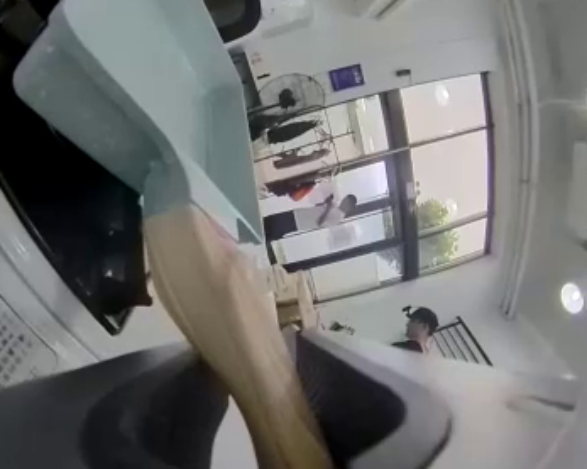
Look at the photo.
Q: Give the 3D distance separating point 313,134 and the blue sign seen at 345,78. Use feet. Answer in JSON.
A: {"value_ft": 2.8}
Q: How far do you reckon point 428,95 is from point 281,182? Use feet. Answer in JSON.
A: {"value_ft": 8.3}
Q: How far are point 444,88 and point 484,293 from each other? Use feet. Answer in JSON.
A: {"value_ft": 13.7}
